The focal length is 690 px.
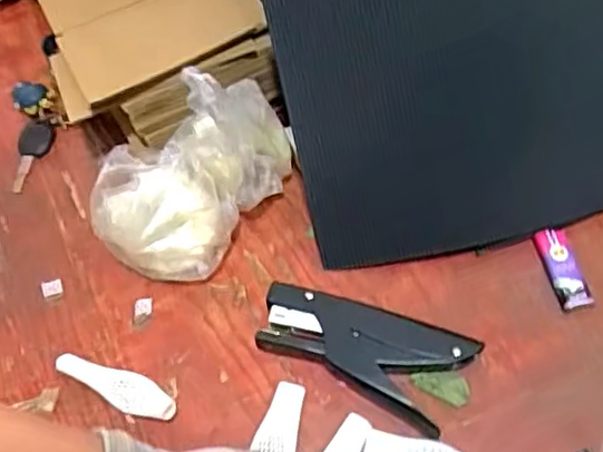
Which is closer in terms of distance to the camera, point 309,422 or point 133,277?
point 309,422

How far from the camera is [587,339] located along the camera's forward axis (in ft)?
1.58

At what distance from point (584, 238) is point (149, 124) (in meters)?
0.36

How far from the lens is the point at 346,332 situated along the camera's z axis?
1.580 ft

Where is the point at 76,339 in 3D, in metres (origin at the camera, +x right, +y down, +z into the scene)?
(-0.169, 0.085, 0.521)

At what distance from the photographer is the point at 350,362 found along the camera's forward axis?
18.70 inches

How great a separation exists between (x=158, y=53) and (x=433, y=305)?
28.3 centimetres

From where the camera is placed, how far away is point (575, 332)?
487 millimetres

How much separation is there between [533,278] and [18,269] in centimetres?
40.4

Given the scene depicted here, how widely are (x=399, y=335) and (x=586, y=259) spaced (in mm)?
160

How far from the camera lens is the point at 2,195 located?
60.0 cm

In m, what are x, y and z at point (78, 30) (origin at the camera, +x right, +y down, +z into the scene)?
(-0.181, -0.159, 0.564)

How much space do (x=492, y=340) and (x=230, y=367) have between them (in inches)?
7.46

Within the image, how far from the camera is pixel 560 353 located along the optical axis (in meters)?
0.48

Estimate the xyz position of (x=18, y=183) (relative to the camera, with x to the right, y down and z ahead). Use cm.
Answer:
(-24.5, -3.7, 60.2)

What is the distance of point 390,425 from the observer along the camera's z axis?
46.2 cm

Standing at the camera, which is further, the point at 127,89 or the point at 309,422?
the point at 127,89

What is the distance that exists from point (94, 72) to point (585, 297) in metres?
0.40

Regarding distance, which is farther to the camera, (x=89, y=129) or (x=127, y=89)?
(x=89, y=129)

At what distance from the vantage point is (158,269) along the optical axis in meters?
0.52

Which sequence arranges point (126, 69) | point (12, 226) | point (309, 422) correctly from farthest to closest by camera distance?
point (12, 226)
point (126, 69)
point (309, 422)

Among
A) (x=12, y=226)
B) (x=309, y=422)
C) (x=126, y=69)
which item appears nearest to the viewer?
(x=309, y=422)

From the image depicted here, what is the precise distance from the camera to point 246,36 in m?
0.55
